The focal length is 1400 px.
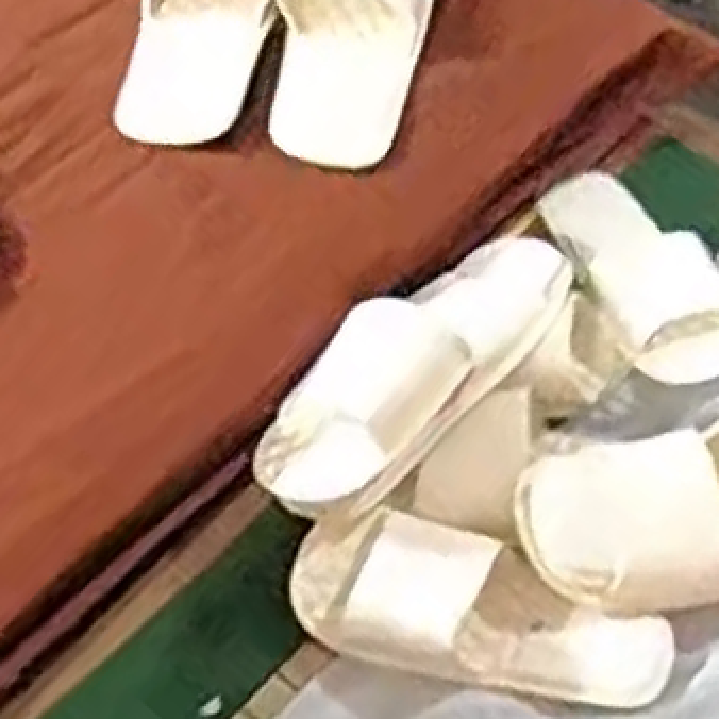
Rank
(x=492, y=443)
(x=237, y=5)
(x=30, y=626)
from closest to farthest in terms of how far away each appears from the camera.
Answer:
(x=30, y=626), (x=492, y=443), (x=237, y=5)

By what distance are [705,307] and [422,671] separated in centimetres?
35.2

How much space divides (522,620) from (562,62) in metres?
0.42

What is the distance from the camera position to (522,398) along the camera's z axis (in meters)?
0.94

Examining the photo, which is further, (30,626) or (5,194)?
(5,194)

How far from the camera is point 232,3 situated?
1.06m

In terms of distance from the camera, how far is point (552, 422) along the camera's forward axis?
0.98 metres

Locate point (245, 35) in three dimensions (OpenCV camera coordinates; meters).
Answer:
(-0.086, -0.246, 1.049)

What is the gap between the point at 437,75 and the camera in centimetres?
104.3

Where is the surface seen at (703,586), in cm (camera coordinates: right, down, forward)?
(21.5, 14.1, 88.1)

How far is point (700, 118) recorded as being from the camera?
1209 mm

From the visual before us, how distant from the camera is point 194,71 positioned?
1.03 meters

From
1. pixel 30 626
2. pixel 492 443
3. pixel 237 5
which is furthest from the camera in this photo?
pixel 237 5

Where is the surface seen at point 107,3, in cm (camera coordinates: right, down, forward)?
(-19.9, -28.2, 109.1)

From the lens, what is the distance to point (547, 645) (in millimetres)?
872

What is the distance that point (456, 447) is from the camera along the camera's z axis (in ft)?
3.07

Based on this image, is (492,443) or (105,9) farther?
(105,9)

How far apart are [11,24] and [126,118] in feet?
0.52

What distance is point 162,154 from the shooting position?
0.99 m

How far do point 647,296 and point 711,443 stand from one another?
16.5cm

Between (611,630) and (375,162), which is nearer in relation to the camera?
(611,630)

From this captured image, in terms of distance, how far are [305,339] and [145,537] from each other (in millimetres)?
166

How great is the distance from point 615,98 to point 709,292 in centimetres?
20.7
